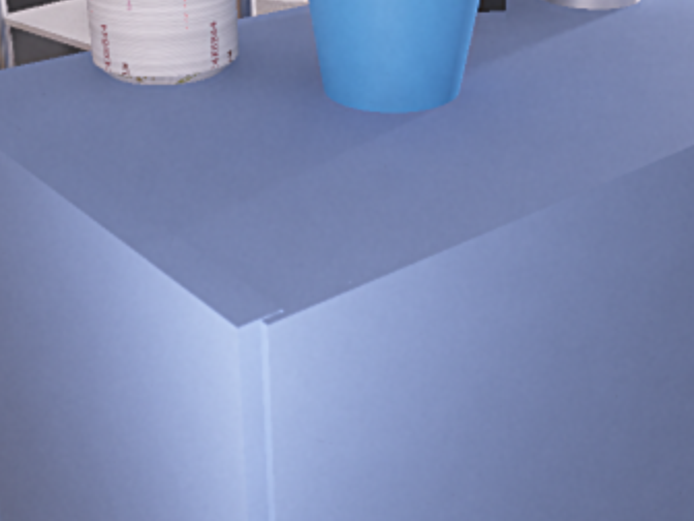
Prompt: Tell me which of the surface at (306, 73) and the surface at (273, 486) sits nearer to the lens. Use a full sentence.
Response: Measured from the camera, the closer of the surface at (306, 73) and the surface at (273, 486) is the surface at (273, 486).

Prompt: Does the camera see the surface at (29, 81) at a greater distance than the surface at (77, 228)?
Response: yes

Prompt: What distance is the surface at (32, 224) from the camera at? Use a full sentence.
Response: The distance between the camera and the surface at (32, 224) comes out to 40.4 cm.

Prompt: quick check: the surface at (275, 397) or the surface at (54, 338) closer to cam? Use a full sentence.
Response: Between the surface at (54, 338) and the surface at (275, 397), the nearer to the camera turns out to be the surface at (275, 397).

Prompt: what's the real distance the surface at (275, 397) to the surface at (273, 486)
Use a full sentence.
Response: As the crow flies, the surface at (275, 397) to the surface at (273, 486) is 3.3 cm.

